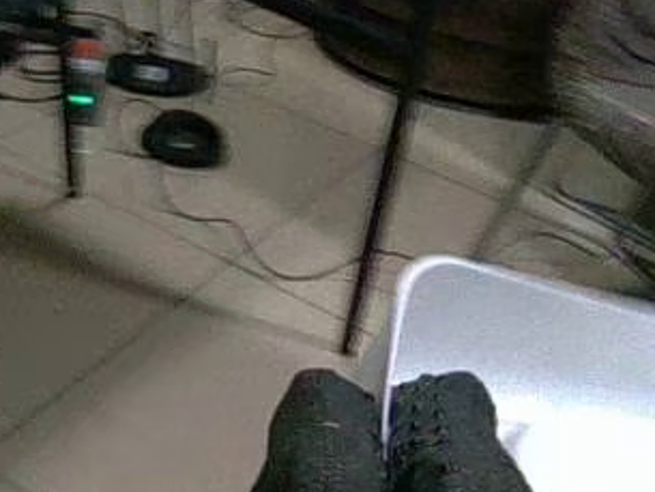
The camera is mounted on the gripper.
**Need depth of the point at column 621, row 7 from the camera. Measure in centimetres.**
The depth is 113.7 centimetres.

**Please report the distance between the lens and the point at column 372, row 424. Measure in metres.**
It's about 0.085 metres away.

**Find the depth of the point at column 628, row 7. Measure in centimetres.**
Looks like 114.3 centimetres.

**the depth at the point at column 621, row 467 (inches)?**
I'd say 5.3 inches.

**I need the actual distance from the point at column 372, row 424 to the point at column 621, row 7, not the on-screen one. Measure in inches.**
Straight line: 45.5 inches.

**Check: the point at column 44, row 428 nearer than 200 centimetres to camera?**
Yes

